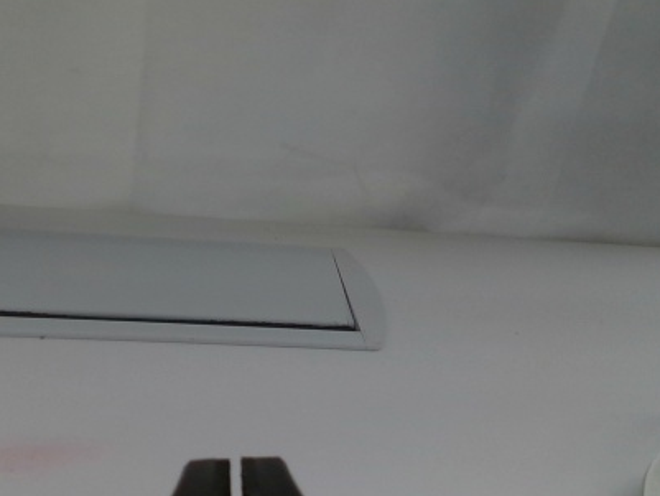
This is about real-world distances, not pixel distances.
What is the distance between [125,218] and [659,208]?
1.429 feet

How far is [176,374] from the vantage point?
1.323 feet

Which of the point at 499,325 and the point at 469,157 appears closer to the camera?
the point at 499,325

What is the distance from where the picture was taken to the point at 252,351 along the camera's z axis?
432mm

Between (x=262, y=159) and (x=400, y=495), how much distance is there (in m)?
0.272

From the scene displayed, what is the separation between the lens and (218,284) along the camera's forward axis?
48.6 centimetres

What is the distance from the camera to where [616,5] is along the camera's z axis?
0.535 metres

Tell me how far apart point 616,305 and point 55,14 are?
1.395 feet

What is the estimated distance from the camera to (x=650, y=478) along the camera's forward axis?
14.65 inches

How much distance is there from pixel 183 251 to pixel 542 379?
24.6 centimetres

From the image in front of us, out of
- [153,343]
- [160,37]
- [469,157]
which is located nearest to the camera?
[153,343]

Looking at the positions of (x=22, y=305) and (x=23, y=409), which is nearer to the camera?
(x=23, y=409)

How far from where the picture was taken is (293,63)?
509mm

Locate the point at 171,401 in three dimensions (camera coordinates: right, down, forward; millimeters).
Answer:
(-82, 80, 385)

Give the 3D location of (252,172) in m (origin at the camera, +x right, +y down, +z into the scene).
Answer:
(-0.057, -0.056, 0.551)

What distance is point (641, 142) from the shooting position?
0.608 meters

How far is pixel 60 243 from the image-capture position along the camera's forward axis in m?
0.498

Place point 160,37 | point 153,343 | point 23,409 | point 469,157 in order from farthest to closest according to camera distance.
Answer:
point 469,157
point 160,37
point 153,343
point 23,409

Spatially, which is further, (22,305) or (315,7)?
(315,7)

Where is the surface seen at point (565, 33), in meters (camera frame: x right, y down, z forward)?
(0.163, -0.149, 0.536)

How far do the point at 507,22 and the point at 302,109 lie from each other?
0.493 ft

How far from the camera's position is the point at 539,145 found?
583mm

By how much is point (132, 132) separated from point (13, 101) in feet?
0.271
